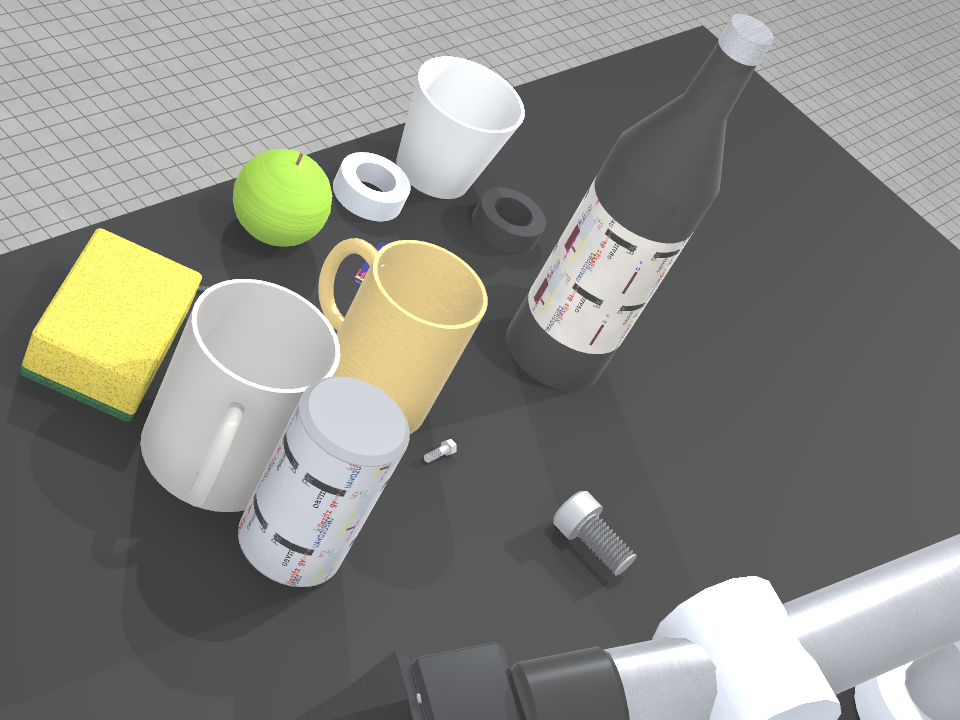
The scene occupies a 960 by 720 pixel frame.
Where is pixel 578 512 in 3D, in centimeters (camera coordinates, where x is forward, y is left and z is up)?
(116.3, -6.4, -9.9)

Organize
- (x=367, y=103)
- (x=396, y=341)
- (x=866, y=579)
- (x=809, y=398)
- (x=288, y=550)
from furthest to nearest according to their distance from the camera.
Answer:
(x=367, y=103) → (x=809, y=398) → (x=396, y=341) → (x=288, y=550) → (x=866, y=579)

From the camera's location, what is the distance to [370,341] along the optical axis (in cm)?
112.9

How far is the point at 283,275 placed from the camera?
1249 mm

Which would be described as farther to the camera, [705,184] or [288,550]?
[705,184]

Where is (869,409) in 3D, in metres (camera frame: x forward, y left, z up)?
(1.417, -0.308, -0.039)

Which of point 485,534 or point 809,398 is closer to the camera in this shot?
point 485,534

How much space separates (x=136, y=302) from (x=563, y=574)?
32.3 cm

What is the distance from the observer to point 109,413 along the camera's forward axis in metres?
1.096

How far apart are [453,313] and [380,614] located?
0.216m

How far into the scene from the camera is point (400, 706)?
0.887m

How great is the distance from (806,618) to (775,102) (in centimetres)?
87.7

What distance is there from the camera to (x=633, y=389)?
131.7cm

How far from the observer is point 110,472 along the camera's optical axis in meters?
1.067

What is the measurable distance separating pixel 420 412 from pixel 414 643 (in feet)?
0.561

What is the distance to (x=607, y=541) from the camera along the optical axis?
3.814 ft

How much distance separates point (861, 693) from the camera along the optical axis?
1174 millimetres
